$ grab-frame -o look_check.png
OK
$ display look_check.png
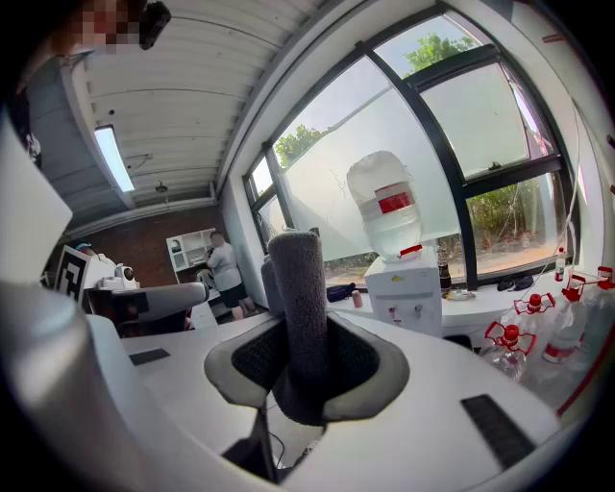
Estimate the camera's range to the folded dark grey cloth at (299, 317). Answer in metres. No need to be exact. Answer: 0.1 m
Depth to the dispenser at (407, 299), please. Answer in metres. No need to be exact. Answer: 0.5 m
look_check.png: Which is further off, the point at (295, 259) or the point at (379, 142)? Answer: the point at (379, 142)
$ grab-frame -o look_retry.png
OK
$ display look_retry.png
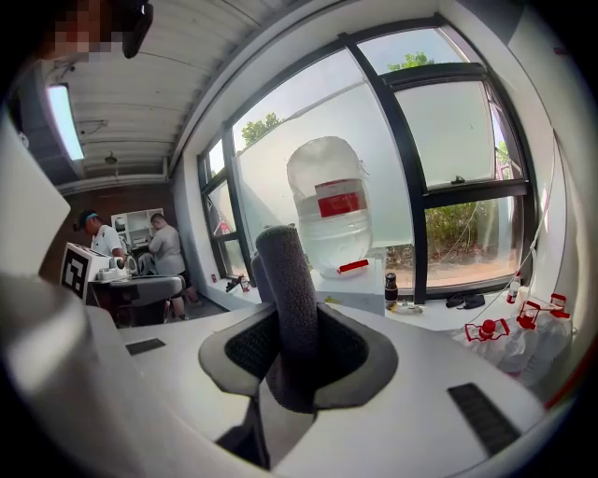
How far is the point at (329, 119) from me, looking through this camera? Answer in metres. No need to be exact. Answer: 0.9 m
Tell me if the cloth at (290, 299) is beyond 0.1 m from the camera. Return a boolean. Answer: false
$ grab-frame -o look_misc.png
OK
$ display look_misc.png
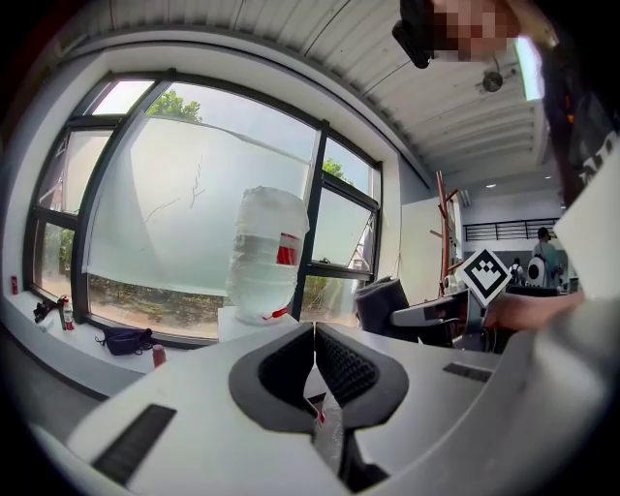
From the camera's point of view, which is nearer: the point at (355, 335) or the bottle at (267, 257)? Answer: the point at (355, 335)
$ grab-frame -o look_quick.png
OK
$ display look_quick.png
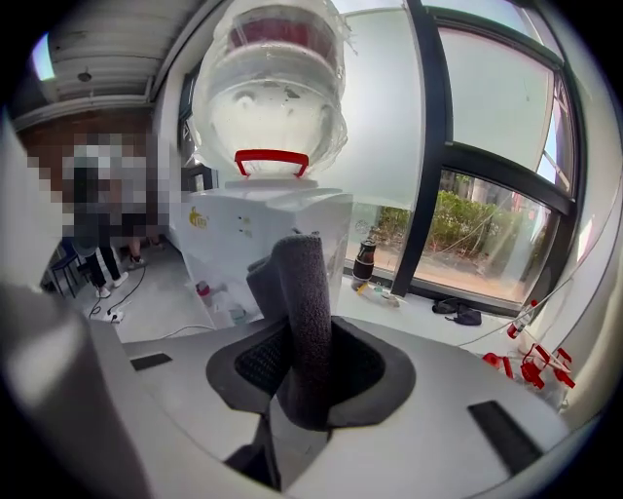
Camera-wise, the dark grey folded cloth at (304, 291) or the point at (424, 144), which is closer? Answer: the dark grey folded cloth at (304, 291)
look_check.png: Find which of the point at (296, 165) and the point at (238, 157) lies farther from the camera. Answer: the point at (238, 157)
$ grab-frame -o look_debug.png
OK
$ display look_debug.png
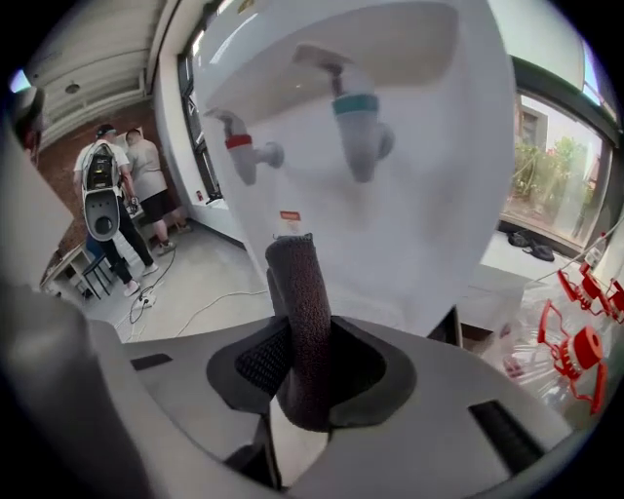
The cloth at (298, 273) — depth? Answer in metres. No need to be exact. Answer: 0.1 m
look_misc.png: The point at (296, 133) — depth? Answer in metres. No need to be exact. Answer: 1.2 m
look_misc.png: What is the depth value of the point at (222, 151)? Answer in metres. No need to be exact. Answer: 0.9 m
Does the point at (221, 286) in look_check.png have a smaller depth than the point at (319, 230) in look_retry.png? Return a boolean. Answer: false
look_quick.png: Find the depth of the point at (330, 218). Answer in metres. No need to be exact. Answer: 0.2 m
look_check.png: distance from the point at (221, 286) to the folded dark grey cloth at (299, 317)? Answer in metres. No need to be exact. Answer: 2.6 m
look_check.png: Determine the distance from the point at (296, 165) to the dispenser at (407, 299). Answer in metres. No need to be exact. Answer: 1.7 m
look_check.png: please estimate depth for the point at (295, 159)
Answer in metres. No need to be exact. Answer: 1.6 m
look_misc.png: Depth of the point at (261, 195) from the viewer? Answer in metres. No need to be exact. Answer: 0.5 m
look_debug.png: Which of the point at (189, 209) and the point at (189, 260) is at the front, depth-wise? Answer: the point at (189, 260)
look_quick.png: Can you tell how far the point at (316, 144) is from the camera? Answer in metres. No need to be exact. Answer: 0.2 m
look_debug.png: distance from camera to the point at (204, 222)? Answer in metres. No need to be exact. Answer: 1.7 m
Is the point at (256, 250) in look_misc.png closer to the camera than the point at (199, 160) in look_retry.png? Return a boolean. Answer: true
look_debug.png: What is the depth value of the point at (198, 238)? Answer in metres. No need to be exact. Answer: 1.6 m
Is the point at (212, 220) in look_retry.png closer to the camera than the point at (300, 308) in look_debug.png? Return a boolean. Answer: false
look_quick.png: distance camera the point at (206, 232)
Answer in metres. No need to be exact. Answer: 0.2 m
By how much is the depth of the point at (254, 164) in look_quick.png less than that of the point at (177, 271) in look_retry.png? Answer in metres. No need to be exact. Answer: 1.5 m
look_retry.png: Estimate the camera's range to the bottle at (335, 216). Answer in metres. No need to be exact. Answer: 0.4 m
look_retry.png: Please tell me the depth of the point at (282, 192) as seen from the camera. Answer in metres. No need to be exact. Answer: 1.3 m
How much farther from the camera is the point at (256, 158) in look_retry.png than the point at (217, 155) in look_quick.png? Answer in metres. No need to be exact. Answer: 1.2 m
